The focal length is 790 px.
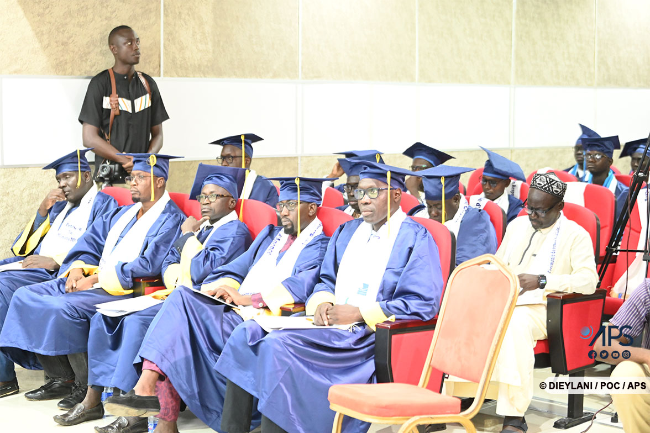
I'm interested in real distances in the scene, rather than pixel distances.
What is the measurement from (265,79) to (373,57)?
4.87 feet

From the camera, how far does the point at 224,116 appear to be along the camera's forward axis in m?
8.05

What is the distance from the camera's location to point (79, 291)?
4.93 meters

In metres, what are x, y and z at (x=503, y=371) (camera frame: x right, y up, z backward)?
(0.89, -0.78, -3.93)

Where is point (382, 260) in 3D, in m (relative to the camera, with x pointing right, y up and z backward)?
(0.29, -0.23, -4.04)

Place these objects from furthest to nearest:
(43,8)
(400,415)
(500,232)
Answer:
(43,8), (500,232), (400,415)

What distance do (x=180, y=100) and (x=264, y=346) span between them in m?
4.58

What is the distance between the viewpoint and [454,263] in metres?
3.96

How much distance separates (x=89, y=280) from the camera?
504 cm

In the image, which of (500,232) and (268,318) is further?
(500,232)

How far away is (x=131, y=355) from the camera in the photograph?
13.8 feet

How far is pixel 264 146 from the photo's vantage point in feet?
27.5

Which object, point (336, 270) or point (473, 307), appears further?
point (336, 270)

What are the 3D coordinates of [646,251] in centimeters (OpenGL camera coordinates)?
(153, -16, -374)

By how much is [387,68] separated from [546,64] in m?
2.71

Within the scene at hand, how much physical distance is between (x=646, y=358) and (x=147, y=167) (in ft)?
11.3

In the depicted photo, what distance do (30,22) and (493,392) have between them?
16.3ft

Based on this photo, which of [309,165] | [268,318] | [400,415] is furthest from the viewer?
[309,165]

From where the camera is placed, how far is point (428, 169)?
472cm

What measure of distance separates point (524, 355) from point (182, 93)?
4849 millimetres

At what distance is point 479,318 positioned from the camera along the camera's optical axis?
122 inches

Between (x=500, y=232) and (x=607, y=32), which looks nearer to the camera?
(x=500, y=232)

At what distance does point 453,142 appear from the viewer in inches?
390
